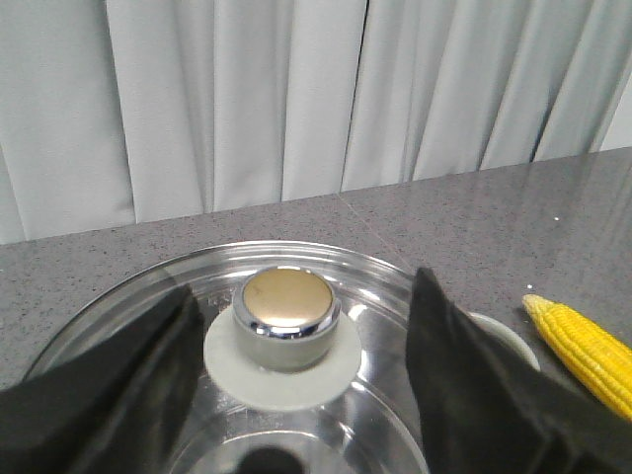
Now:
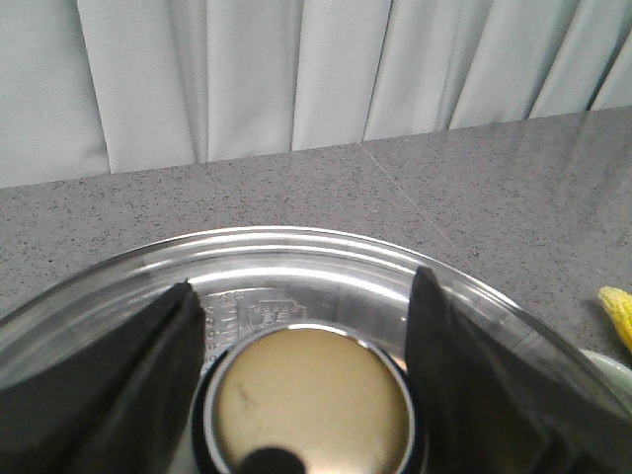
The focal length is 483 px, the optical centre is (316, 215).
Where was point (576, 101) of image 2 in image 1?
[518, 154]
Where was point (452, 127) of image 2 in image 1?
[415, 179]
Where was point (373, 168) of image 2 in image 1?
[349, 213]
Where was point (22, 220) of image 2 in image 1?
[68, 261]
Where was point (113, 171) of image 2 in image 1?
[138, 221]
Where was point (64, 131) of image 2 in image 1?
[102, 190]
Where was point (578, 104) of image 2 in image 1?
[520, 156]
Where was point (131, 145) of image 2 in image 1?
[153, 200]
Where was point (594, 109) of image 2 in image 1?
[536, 160]
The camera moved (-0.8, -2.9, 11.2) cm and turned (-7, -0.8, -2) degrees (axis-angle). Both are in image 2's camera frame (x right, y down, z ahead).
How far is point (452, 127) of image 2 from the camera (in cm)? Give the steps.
Same point in image 1: (415, 179)
Lens distortion: small
Corrected for the turn = (415, 179) rotated by (7, 0.8, 2) degrees = (426, 122)
Parallax in x = 426 - 452 = -26 px
Pixels from centre = 426 - 316 = 110 px
Depth = (focal length * move right - pixels from centre * move ahead) / parallax = (483 * (-0.8) - 110 * 11.2) / (-26) = (-386.4 - 1232) / (-26) = -1618.4 / (-26) = 62.2 cm
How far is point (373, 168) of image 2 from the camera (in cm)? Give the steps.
Same point in image 1: (349, 213)
Lens distortion: small
Corrected for the turn = (349, 213) rotated by (7, 0.8, 2) degrees = (357, 155)
Parallax in x = 357 - 373 = -16 px
Pixels from centre = 357 - 316 = 41 px
Depth = (focal length * move right - pixels from centre * move ahead) / parallax = (483 * (-0.8) - 41 * 11.2) / (-16) = (-386.4 - 459.2) / (-16) = -845.6 / (-16) = 52.9 cm
